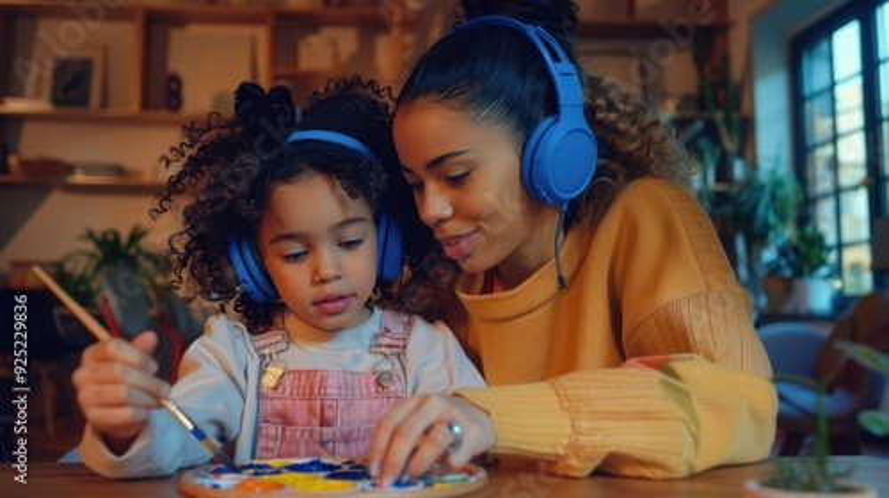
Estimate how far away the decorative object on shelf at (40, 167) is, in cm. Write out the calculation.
Endpoints: (8, 165), (71, 170)
True size ≈ 33.5 cm
Apparent size = sqrt((71 - 8)^2 + (170 - 165)^2) = 63 px
Focal length ≈ 990 px
Distance from the camera = focal length * true size / apparent size = 990 * 33.5 / 63 = 526.4 cm
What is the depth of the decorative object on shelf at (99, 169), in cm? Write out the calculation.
Endpoints: (71, 168), (127, 170)
True size ≈ 29.6 cm
Apparent size = sqrt((127 - 71)^2 + (170 - 168)^2) = 56 px
Distance from the camera = focal length * true size / apparent size = 990 * 29.6 / 56 = 523.3 cm
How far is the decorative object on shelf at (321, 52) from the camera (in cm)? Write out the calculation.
Endpoints: (297, 53), (339, 53)
True size ≈ 23.0 cm
Apparent size = 339 - 297 = 42 px
Distance from the camera = focal length * true size / apparent size = 990 * 23.0 / 42 = 542.1 cm
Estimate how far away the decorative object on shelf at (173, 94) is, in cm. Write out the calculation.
Endpoints: (173, 72), (173, 111)
True size ≈ 20.8 cm
Apparent size = 111 - 72 = 39 px
Distance from the camera = focal length * true size / apparent size = 990 * 20.8 / 39 = 528.0 cm
